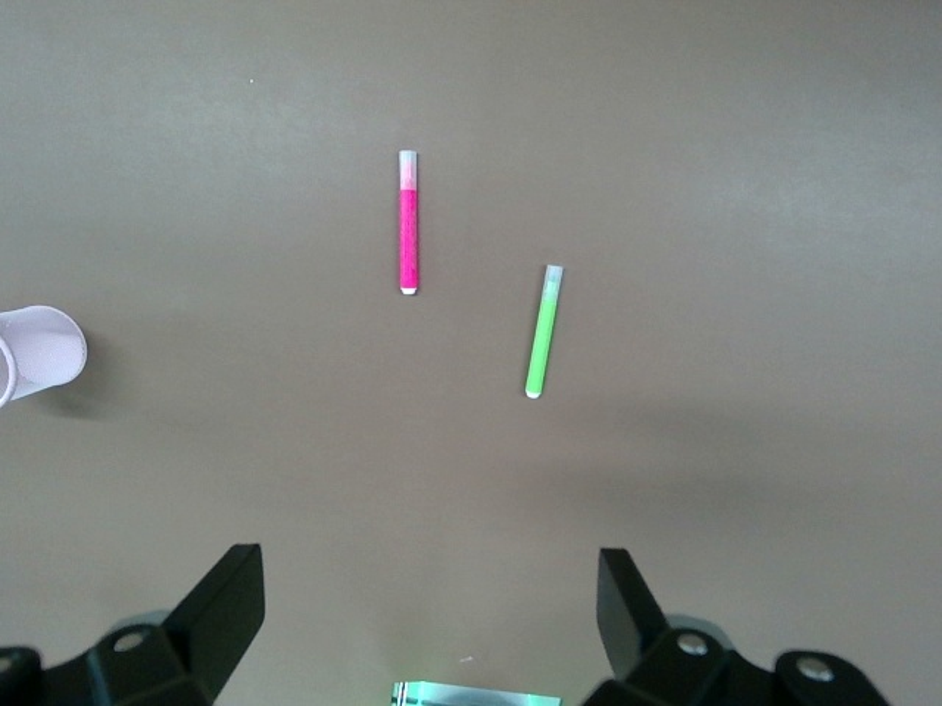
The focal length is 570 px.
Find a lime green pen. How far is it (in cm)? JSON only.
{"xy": [543, 331], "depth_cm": 55.5}
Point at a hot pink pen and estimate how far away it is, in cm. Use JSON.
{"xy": [409, 224], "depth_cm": 53.6}
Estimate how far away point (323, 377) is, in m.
0.576
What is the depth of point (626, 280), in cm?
55.4
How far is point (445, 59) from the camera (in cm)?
51.5
